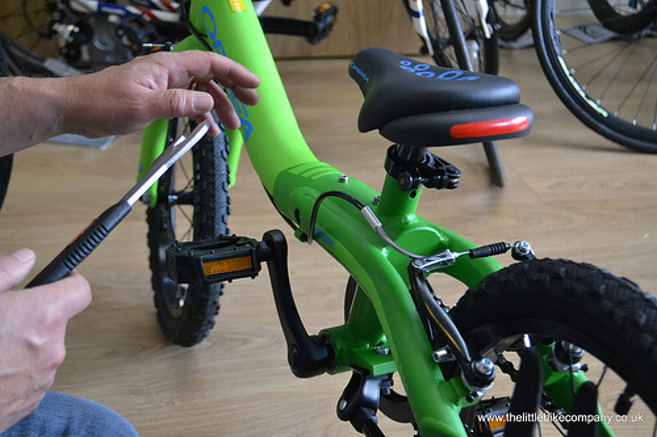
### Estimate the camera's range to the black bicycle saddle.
The black bicycle saddle sits about 35.5 inches away.

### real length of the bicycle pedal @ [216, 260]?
I'd guess 4.3 inches.

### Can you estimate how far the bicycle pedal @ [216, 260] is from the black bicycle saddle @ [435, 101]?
About 12.6 inches, straight-line.

